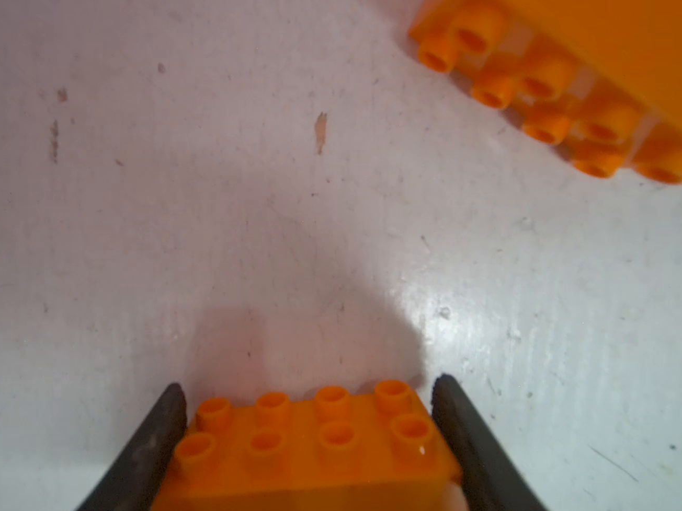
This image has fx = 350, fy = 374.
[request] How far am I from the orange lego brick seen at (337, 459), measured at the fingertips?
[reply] It's 22 mm.
